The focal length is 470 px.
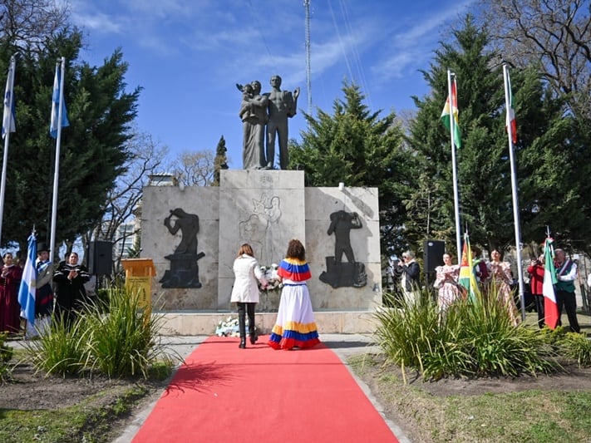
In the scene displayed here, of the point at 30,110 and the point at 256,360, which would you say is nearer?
the point at 256,360

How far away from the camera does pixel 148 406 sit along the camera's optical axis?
496cm

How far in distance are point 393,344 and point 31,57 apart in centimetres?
1609

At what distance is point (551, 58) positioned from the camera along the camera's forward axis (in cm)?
2251

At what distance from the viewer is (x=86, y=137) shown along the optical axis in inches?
619

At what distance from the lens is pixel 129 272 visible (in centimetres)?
871

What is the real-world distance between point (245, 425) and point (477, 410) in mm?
2167

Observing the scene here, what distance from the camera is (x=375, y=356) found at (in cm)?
696

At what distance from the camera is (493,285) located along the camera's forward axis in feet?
21.1

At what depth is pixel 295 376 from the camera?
616 centimetres

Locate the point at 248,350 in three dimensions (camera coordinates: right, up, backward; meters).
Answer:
(-0.80, -2.18, -7.92)

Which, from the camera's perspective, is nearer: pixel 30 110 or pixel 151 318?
pixel 151 318

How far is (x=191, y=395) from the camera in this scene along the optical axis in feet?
17.4

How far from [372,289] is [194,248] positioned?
16.1 feet

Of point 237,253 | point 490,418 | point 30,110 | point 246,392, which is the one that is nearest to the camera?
point 490,418

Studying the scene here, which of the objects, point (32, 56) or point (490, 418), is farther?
point (32, 56)

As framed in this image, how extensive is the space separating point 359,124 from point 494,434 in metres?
20.9

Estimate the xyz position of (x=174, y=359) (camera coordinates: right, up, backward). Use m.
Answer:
(-1.83, -2.08, -7.04)

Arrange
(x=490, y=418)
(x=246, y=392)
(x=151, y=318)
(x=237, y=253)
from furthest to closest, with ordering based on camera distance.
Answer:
(x=237, y=253) → (x=151, y=318) → (x=246, y=392) → (x=490, y=418)

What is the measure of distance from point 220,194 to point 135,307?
6.86 m

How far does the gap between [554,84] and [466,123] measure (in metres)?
6.37

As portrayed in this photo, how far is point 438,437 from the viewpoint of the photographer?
161 inches

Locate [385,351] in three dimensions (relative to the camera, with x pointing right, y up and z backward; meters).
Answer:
(1.22, -1.78, -6.43)
